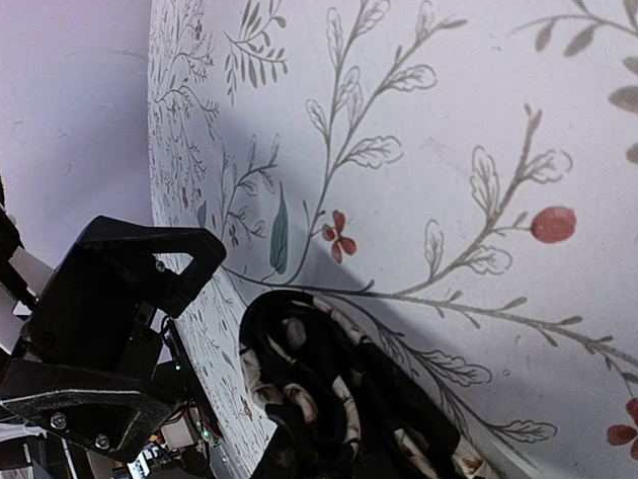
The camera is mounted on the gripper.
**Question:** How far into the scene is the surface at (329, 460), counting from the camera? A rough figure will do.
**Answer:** 6 centimetres

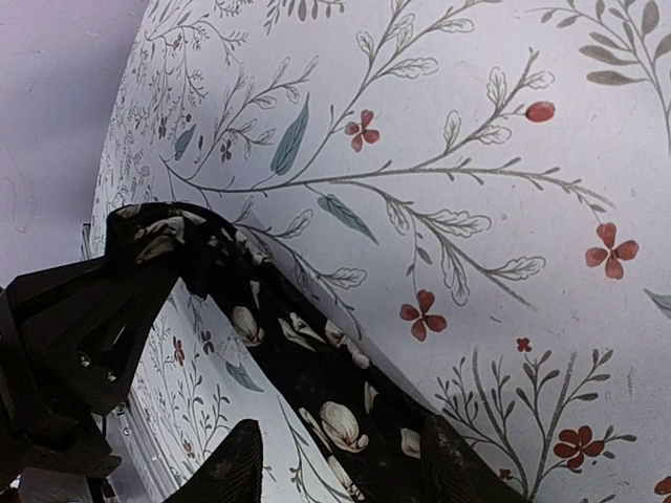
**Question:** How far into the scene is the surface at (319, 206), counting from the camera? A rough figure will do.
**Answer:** 13 centimetres

